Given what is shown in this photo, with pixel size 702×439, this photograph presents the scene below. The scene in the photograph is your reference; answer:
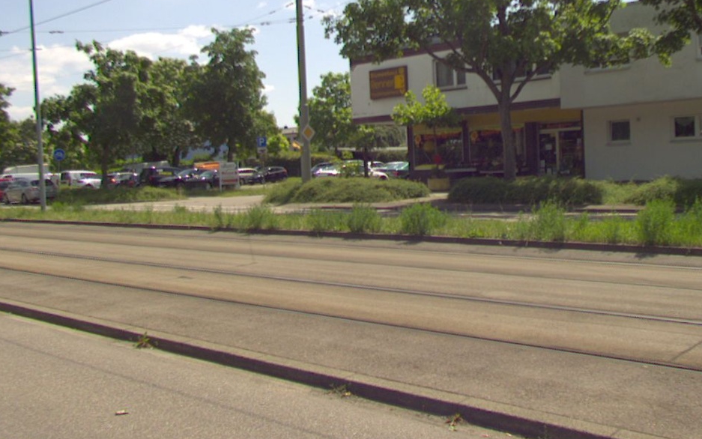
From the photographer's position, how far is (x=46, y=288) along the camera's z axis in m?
10.2

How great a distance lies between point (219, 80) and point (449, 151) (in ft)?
48.2

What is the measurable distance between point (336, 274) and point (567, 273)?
3.01 metres

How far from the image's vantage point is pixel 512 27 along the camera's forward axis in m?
24.6

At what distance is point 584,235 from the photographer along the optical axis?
1137 cm

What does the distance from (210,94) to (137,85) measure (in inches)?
209

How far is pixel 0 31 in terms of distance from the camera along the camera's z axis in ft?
71.8

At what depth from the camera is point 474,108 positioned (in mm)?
33098

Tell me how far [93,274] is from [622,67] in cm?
2297

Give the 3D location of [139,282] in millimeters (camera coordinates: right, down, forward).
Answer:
(-2848, 816, 10368)

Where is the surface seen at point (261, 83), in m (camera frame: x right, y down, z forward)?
(-5.34, -7.93, 44.70)

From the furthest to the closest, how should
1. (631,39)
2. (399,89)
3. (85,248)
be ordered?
(399,89) > (631,39) > (85,248)

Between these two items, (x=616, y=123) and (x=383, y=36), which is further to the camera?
(x=616, y=123)

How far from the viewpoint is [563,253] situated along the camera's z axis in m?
10.8

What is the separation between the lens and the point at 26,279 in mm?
11091

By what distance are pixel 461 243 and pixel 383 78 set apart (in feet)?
81.7

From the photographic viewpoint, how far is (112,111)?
42375 mm

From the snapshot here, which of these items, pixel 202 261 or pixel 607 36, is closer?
pixel 202 261

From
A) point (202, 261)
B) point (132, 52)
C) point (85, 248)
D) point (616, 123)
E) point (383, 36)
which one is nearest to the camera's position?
point (202, 261)

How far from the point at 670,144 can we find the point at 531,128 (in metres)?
6.46

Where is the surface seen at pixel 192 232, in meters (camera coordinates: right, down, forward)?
(-3.69, 0.29, 17.74)

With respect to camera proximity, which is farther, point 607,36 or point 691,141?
point 691,141

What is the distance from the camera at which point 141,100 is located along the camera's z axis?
42012 mm
